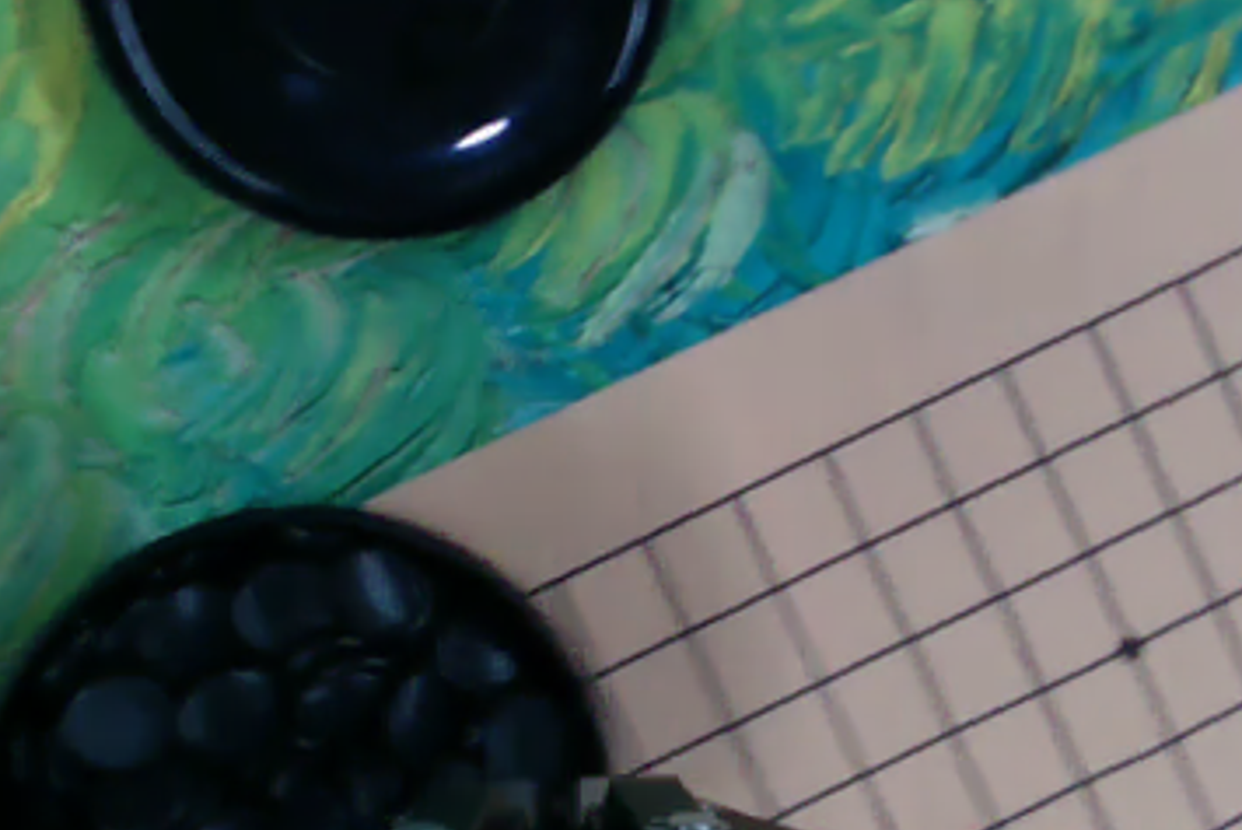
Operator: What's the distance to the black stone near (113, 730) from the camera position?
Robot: 32.0 centimetres.
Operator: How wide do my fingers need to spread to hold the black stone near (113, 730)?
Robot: 2.1 centimetres.
